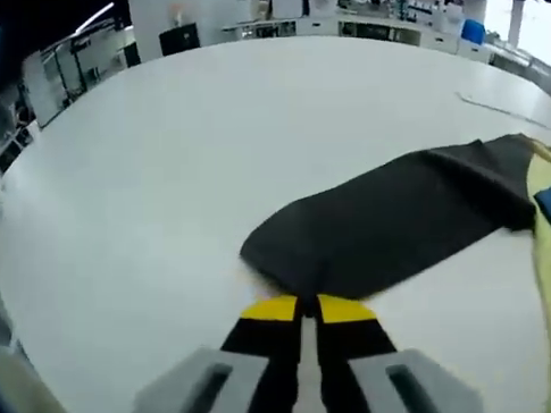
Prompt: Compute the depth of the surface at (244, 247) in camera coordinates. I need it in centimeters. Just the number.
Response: 16.8

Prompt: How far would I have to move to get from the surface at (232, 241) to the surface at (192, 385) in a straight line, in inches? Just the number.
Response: 5.5

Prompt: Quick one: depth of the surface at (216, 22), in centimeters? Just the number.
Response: 177.8

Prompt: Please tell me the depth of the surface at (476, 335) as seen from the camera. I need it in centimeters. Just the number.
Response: 10.2

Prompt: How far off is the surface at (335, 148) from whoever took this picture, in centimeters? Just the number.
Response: 25.4

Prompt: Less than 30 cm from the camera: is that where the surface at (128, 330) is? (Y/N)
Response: Y

